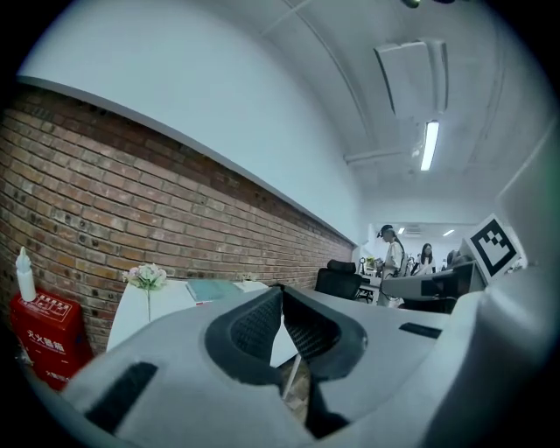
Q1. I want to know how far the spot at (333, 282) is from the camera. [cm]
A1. 138

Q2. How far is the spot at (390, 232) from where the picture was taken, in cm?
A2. 180

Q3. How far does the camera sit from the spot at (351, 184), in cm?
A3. 249

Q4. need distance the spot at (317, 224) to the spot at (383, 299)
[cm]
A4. 147

